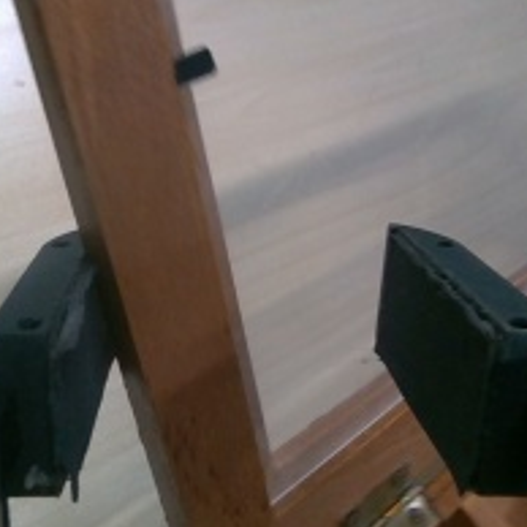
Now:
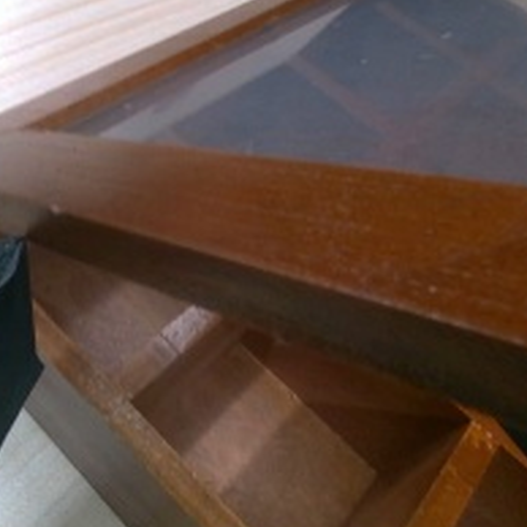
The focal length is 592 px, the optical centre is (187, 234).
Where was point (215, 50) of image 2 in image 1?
hidden
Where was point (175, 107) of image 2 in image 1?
hidden
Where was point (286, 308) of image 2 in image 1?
on the gripper
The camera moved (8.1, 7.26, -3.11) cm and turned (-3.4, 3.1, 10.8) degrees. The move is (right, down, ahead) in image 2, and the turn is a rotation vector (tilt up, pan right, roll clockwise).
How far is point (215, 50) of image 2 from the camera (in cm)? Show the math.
In image 1: hidden, so can't triangulate
Depth ≈ 20.8 cm
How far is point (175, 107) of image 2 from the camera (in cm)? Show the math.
In image 1: hidden, so can't triangulate
Depth ≈ 17.9 cm
